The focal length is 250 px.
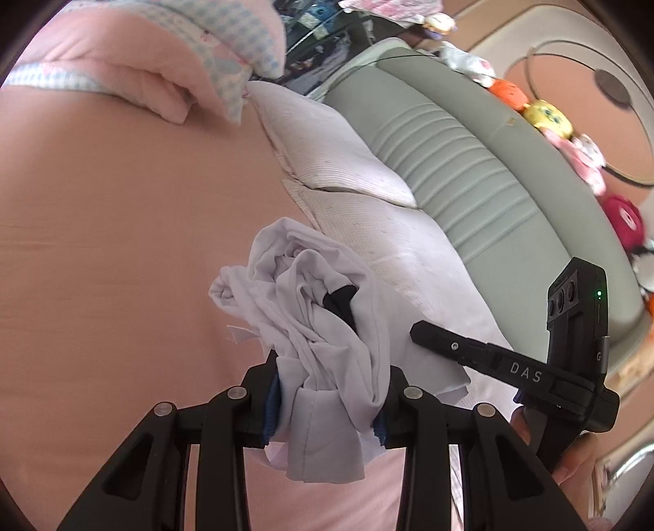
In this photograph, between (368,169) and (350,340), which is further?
(368,169)

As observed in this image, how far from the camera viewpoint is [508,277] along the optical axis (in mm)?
488

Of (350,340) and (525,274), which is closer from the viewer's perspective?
(350,340)

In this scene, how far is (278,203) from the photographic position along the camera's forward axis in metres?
0.359

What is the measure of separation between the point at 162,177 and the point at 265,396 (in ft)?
0.912

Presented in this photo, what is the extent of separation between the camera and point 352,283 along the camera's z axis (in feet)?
0.381

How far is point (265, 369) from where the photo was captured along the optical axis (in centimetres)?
9.0

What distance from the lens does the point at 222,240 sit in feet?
0.815

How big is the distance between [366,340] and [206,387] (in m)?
0.132

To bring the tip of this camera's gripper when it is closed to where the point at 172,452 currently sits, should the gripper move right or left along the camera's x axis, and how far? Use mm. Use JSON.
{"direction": "left", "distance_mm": 43}

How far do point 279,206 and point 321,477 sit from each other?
0.338 m

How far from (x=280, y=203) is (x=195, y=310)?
0.738ft

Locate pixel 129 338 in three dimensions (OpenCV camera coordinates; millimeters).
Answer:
(-139, 43, 137)

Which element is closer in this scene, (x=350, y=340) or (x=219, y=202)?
(x=350, y=340)

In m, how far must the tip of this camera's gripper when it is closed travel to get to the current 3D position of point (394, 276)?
0.270

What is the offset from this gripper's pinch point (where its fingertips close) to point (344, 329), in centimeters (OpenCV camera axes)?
(0.9, -1.4, -3.1)

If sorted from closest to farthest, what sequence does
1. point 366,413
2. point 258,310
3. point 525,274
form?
point 366,413 → point 258,310 → point 525,274

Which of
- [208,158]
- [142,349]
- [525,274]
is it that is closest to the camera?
[142,349]

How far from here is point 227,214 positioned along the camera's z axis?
276 mm

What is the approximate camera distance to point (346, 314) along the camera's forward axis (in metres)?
0.108

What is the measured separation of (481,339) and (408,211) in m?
0.323

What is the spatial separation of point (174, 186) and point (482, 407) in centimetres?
32.1

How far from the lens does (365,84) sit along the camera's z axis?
0.788m

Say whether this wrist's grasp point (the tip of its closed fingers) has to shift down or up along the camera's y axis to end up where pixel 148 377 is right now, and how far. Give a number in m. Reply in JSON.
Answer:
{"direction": "down", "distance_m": 0.034}

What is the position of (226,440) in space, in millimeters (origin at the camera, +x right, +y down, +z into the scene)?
(-26, 43, 53)

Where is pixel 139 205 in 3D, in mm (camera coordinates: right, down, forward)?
(-185, -73, 195)

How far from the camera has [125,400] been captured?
0.112 m
